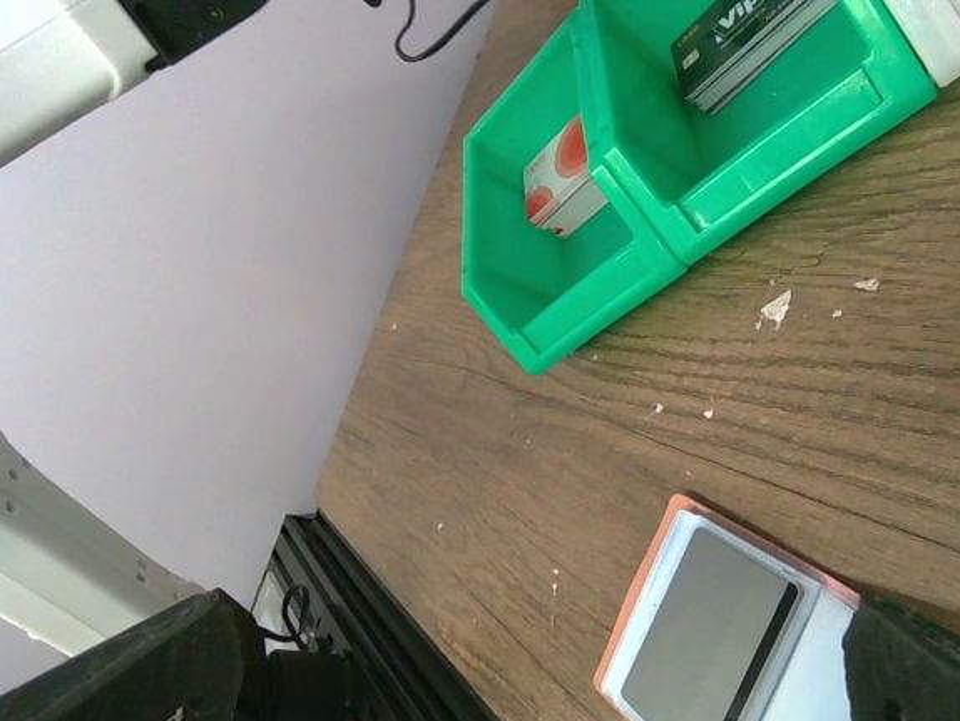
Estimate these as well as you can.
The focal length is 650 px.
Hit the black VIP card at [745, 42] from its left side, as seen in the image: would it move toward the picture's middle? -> No
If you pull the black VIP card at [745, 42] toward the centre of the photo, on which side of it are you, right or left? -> Left
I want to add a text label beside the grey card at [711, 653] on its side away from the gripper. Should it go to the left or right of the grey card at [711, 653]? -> Right
